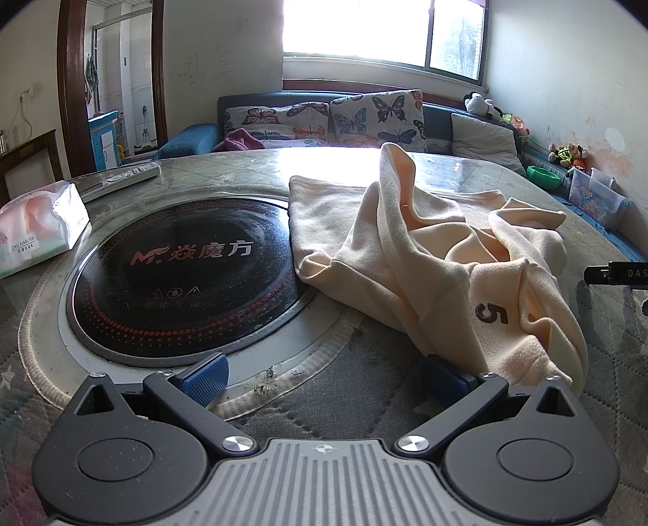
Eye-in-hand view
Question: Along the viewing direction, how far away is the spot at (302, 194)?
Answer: 31.1cm or so.

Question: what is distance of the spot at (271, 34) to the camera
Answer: I'd say 136.7cm.

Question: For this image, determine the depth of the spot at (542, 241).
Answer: It's about 21.6cm away.

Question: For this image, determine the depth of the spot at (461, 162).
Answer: 53.1cm, roughly.

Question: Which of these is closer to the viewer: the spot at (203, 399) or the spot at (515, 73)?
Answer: The spot at (203, 399) is the nearer one.

